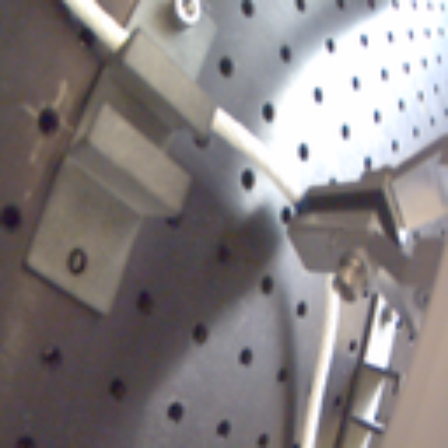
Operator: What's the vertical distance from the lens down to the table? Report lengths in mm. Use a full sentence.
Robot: The camera is 114 millimeters above the table.
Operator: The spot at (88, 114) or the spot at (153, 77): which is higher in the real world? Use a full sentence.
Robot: Of the spot at (88, 114) and the spot at (153, 77), the spot at (153, 77) is higher.
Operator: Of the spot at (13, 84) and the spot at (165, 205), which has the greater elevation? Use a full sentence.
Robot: Of the spot at (13, 84) and the spot at (165, 205), the spot at (165, 205) is higher.
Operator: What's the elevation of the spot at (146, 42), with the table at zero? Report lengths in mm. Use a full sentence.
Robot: Measured up from the table, the spot at (146, 42) is at 28 millimeters.
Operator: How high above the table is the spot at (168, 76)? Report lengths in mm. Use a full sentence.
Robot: The spot at (168, 76) is 27 millimeters above the table.
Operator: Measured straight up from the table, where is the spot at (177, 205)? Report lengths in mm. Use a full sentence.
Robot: Measured up from the table, the spot at (177, 205) is at 28 millimeters.
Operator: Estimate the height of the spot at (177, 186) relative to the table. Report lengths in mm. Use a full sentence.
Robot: Measured up from the table, the spot at (177, 186) is at 28 millimeters.
